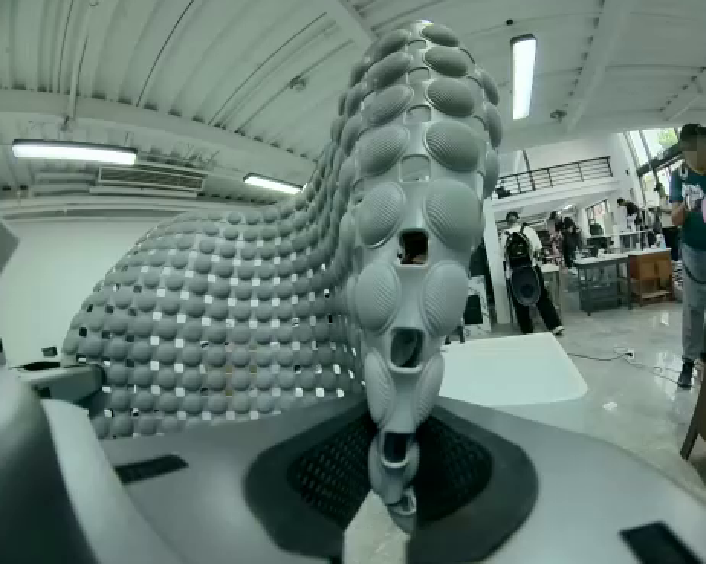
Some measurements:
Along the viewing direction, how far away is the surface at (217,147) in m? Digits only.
2.09
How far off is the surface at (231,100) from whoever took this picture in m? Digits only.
1.65
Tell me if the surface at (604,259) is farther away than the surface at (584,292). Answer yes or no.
No.
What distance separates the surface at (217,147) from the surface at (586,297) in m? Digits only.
5.02
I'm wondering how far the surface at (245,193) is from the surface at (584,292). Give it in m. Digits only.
5.54
